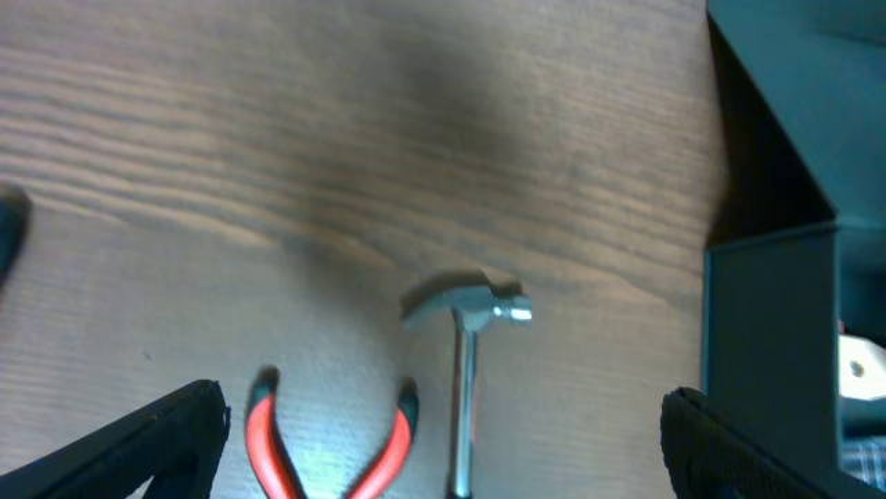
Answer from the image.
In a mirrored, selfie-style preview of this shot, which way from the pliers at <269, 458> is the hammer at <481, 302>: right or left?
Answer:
Left.
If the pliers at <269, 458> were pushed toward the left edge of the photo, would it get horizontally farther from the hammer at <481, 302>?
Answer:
Yes.
